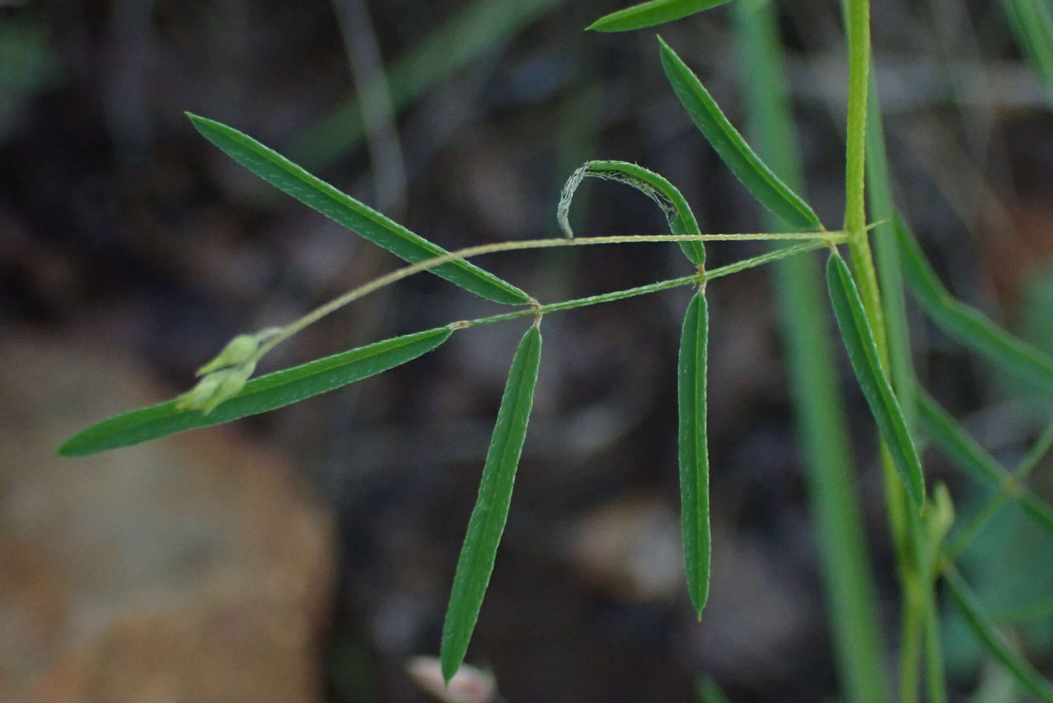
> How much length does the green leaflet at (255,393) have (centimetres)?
2.7 cm
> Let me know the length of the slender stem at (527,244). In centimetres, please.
3.5 cm
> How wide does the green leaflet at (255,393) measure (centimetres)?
0.2 cm
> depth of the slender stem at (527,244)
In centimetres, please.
8.7 cm
